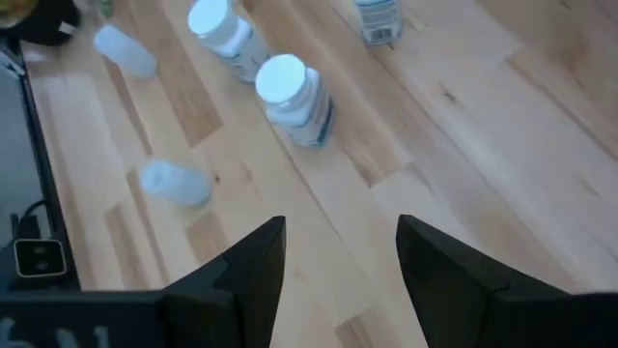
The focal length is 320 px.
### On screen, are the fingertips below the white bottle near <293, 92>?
yes

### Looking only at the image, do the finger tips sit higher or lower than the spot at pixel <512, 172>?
lower

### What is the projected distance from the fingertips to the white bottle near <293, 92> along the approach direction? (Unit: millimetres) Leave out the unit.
134

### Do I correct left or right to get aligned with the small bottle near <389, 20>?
right

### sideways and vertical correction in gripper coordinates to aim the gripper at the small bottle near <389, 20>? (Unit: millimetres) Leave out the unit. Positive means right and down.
(55, -88)

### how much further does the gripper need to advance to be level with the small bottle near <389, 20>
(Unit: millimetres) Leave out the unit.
213

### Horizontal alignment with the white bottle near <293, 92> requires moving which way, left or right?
left

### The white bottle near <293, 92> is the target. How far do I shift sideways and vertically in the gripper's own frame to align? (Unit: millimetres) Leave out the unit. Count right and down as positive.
(-26, -34)

